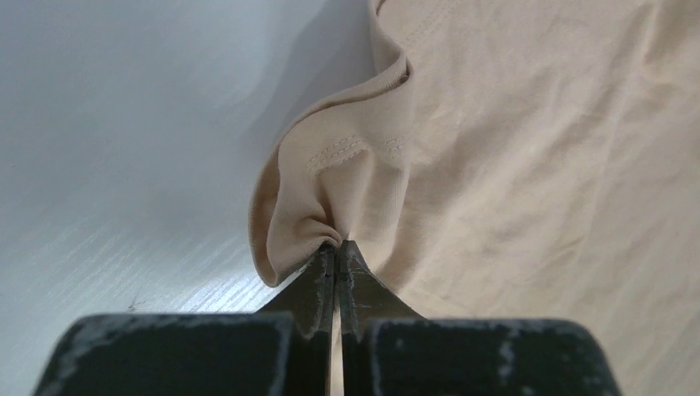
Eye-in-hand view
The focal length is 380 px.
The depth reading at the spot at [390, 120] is 5.7 inches.
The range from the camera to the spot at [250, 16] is 5.0 inches.
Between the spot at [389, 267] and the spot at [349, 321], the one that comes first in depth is the spot at [349, 321].
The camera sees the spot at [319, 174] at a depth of 5.5 inches.
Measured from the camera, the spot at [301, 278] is 4.0 inches away.
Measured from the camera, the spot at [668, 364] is 12.8 inches away.
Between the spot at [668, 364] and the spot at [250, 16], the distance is 16.4 inches.
